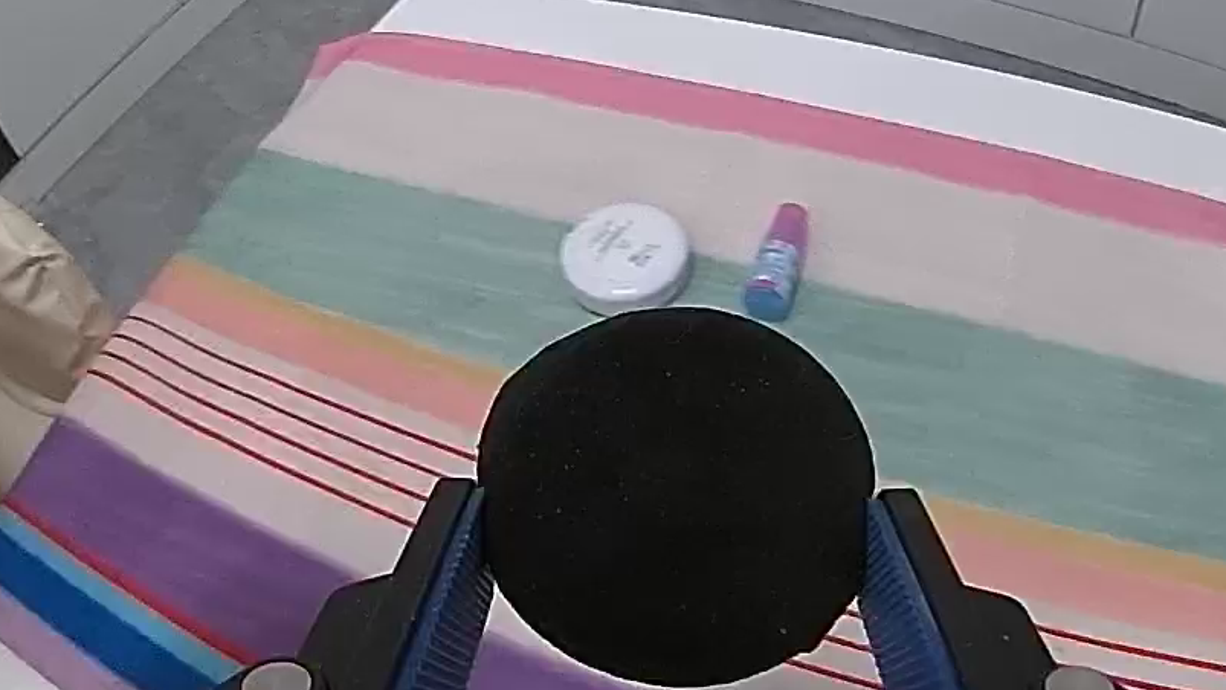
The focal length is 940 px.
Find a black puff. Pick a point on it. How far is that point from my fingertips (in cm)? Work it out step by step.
Where the fingertips would meet: at (670, 524), depth ~ 12.9 cm
Black puff: at (674, 472), depth ~ 11.6 cm
Ahead = object depth - fingertip depth = 11.6 - 12.9 = -1.3 cm
Right of the fingertips ~ 0.0 cm
Down from the fingertips ~ -1.1 cm
Straight-line distance = sqrt(ahead**2 + right**2 + down**2) = sqrt((-1.3)**2 + 0.0**2 + (-1.1)**2) = 1.7 cm
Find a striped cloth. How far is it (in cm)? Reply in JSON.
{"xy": [1063, 354], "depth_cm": 37.8}
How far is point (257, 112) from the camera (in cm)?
127.9
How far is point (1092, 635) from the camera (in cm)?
29.9
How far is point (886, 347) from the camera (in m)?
0.389
